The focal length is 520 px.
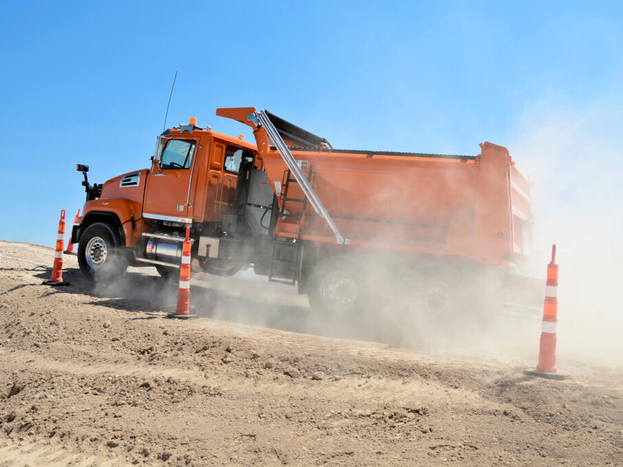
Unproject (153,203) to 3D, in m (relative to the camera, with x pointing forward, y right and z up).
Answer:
(10.30, -3.16, 0.60)

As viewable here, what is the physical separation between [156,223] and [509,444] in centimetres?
830

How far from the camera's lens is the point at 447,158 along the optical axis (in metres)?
7.74

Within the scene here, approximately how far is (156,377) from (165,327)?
53.6 inches

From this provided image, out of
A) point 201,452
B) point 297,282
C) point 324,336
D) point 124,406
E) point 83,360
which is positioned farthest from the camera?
point 297,282

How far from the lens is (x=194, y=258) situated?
33.3 ft

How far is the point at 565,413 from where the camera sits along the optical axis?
13.9ft

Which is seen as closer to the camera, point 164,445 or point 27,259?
point 164,445

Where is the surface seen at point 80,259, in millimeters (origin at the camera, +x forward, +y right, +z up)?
(10518, -4741, -533)

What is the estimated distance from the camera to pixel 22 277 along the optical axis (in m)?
9.38

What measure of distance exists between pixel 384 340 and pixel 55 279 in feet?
19.4

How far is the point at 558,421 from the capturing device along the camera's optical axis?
13.5ft

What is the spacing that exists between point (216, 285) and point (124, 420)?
7.33 m

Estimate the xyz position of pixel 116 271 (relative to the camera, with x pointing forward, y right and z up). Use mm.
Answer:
(10230, -3880, -762)

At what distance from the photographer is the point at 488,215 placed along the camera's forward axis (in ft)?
24.7

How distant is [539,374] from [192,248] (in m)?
6.69

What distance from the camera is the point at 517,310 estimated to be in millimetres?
7651

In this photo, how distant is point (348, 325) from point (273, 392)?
3346mm

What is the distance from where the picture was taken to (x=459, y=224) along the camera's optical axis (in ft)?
25.2

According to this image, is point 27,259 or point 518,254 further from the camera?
point 27,259

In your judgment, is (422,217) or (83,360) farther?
(422,217)

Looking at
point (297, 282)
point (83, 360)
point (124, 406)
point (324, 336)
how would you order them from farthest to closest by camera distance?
point (297, 282) > point (324, 336) > point (83, 360) > point (124, 406)

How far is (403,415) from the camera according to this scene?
4.19 m
